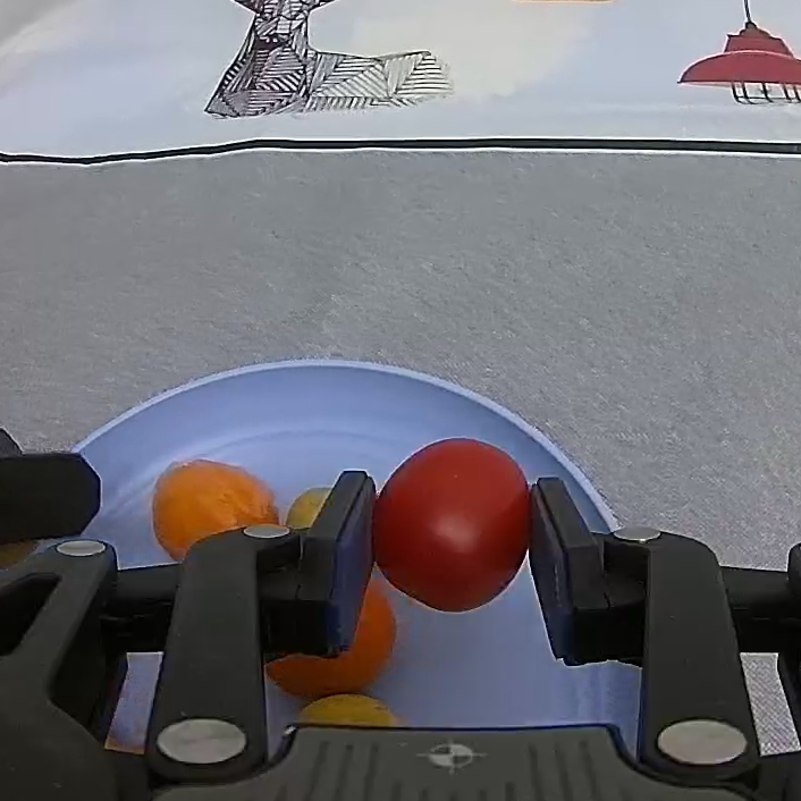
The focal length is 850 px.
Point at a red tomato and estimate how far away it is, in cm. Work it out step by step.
Position in the image: (452, 521)
Endpoints: (450, 439), (450, 610)
Size in pixels = 610 - 439 = 171 px
Real size ~ 2.9 cm
Depth = focal length * real size / size in pixels = 850 * 2.9 / 171 = 14.4 cm
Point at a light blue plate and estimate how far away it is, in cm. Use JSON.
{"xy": [294, 424], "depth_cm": 26.8}
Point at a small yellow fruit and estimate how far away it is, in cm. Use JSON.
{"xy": [345, 706], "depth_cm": 19.5}
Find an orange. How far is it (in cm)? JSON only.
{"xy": [200, 496], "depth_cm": 23.1}
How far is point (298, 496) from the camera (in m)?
0.256
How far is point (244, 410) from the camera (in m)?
0.269
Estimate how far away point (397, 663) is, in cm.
21.8
